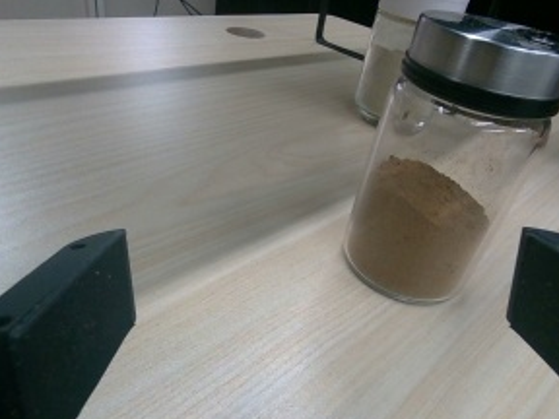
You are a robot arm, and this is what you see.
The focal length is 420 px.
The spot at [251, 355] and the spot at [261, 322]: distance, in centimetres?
1.8 cm
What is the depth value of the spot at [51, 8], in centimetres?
145.4 cm
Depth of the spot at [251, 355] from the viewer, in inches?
6.4 in
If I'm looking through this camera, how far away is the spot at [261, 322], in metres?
0.179 m
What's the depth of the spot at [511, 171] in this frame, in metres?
0.154 m
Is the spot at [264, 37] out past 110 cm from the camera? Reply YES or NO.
NO
